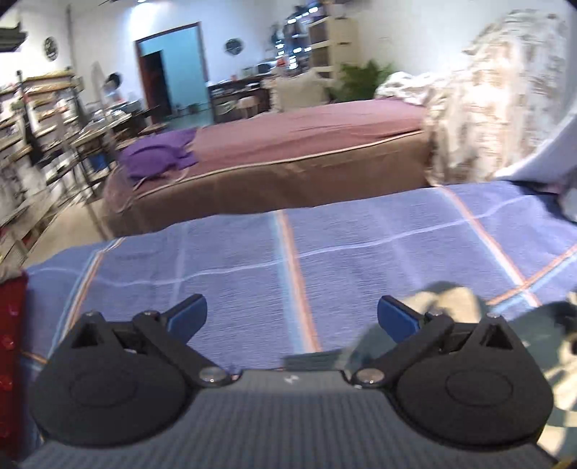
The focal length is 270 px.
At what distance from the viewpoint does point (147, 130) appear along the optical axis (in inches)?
124.08

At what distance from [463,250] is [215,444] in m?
0.40

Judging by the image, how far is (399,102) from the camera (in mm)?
1262

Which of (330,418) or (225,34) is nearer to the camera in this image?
(330,418)

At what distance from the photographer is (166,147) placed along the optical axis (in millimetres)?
777

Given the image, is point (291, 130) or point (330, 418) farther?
point (291, 130)

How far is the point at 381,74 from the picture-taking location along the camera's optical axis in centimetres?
176.1

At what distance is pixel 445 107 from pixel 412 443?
3.570 feet

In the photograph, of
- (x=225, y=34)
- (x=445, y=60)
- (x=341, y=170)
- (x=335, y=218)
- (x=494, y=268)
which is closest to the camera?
(x=494, y=268)

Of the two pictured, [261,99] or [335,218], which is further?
[261,99]

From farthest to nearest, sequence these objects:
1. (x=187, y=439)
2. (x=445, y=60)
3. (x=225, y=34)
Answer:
(x=225, y=34), (x=445, y=60), (x=187, y=439)

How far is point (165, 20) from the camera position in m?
3.14

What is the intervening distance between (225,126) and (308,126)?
0.42 metres

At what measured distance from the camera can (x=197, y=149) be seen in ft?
2.85

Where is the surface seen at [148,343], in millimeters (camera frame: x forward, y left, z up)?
(74, 47, -37)

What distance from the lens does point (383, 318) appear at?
12.8cm

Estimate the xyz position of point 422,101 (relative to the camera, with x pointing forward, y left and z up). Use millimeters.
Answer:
(1127, -674, 663)

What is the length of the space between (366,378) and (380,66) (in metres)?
2.34

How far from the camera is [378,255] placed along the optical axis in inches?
13.57

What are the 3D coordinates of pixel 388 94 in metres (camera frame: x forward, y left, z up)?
(1.418, -0.607, 0.845)

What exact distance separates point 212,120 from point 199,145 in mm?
3632

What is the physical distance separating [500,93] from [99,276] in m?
1.14

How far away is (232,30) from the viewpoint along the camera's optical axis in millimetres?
3599
